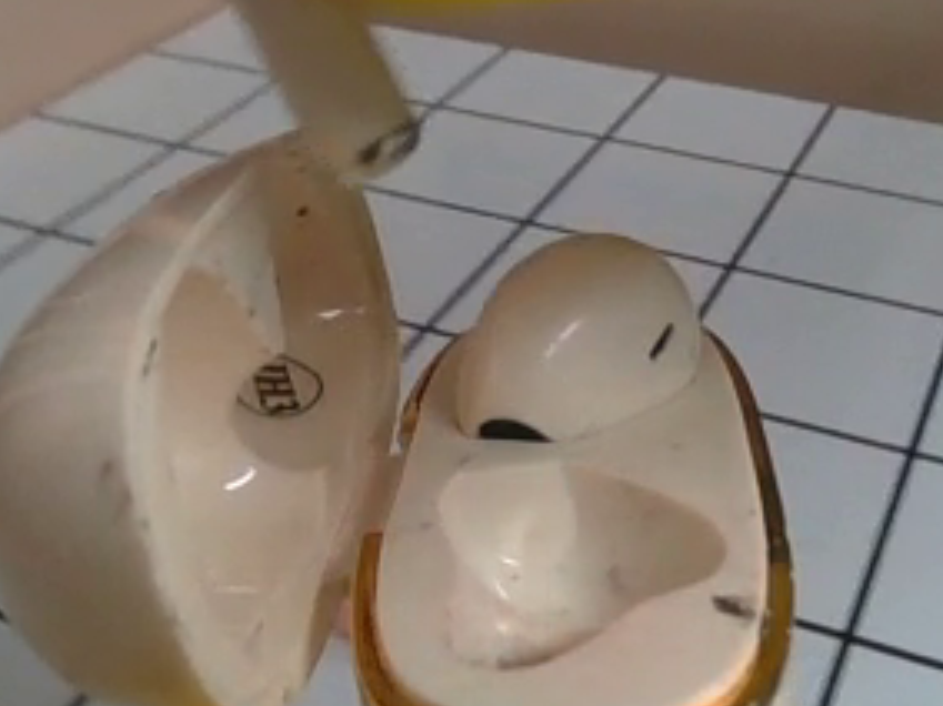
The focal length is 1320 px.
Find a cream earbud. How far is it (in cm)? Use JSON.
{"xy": [584, 341], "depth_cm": 8.2}
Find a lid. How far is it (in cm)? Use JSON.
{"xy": [144, 541], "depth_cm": 6.7}
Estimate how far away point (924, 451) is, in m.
0.484
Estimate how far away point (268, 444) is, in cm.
8.9
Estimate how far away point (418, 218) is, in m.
0.625
